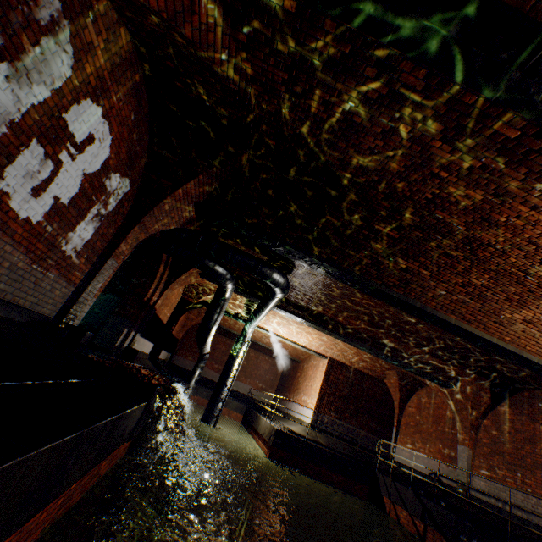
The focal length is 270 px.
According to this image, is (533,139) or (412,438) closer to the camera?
(533,139)

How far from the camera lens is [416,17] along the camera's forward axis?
2.49 metres

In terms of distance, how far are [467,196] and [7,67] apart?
608 cm

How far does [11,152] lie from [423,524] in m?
14.4

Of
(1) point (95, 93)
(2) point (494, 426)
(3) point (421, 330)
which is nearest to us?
(1) point (95, 93)

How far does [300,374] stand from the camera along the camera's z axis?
19703 millimetres

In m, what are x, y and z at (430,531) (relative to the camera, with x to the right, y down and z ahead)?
(5.29, 8.63, 8.98)

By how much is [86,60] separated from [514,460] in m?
15.7

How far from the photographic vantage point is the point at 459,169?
3.93m

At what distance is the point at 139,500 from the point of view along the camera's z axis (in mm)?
11406

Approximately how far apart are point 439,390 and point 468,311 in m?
8.12

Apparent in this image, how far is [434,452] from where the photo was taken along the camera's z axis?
497 inches

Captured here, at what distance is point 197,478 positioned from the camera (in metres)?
17.6

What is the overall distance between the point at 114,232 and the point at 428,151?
6098 mm

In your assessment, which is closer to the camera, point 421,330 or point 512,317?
point 512,317

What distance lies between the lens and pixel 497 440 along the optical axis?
34.0 feet

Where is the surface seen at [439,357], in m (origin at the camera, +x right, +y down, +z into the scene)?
(6.62, 3.40, 10.62)

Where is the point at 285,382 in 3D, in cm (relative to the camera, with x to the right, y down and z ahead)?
(122, 917, 2231)

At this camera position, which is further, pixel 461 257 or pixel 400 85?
pixel 461 257

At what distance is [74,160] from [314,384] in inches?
630

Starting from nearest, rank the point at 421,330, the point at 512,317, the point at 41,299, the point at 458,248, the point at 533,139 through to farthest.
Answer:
1. the point at 533,139
2. the point at 41,299
3. the point at 458,248
4. the point at 512,317
5. the point at 421,330

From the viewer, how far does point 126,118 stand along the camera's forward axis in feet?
15.5

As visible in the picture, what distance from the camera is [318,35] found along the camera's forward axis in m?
3.06
